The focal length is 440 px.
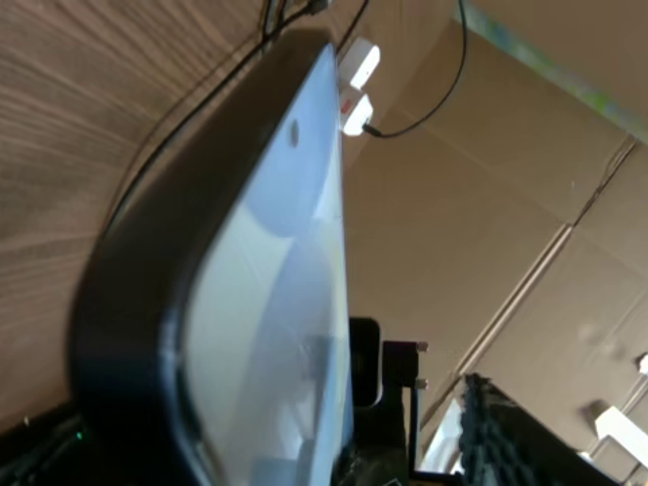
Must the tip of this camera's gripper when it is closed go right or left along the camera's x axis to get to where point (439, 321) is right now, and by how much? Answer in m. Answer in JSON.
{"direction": "right", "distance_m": 0.239}

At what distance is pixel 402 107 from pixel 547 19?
313mm

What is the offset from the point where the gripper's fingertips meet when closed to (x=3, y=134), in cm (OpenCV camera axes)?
(-15.7, -8.5, 12.3)

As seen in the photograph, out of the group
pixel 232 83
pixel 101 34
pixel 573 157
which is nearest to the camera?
pixel 101 34

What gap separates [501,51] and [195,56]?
0.779 metres

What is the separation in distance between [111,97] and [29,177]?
2.40 inches

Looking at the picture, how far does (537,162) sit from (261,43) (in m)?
0.714

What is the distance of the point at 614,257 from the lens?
2.773ft

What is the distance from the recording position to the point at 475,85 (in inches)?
34.79

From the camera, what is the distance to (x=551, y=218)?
86.6 centimetres

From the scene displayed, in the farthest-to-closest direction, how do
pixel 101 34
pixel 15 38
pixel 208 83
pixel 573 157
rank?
pixel 573 157
pixel 208 83
pixel 101 34
pixel 15 38

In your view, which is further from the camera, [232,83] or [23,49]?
[232,83]

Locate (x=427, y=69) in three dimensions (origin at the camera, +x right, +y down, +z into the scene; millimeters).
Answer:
(217, -364, 902)

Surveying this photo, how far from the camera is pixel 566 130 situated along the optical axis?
85.0 cm

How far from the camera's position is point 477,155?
0.890 metres

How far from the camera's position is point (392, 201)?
92.9 centimetres

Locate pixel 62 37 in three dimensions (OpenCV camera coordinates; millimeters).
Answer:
(-119, -95, 211)

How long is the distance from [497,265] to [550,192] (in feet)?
0.604

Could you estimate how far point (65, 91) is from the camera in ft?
0.755

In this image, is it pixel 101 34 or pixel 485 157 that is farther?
pixel 485 157

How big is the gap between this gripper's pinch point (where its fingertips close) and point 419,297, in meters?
0.856

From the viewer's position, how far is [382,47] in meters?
0.605

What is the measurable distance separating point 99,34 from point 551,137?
33.96 inches

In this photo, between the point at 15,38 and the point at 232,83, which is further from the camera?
the point at 232,83

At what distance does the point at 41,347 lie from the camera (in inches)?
14.09

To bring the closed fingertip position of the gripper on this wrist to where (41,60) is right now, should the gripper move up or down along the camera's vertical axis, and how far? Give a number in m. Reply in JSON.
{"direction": "up", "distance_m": 0.117}

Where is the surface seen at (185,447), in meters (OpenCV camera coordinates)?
(-0.012, 0.017, 0.038)
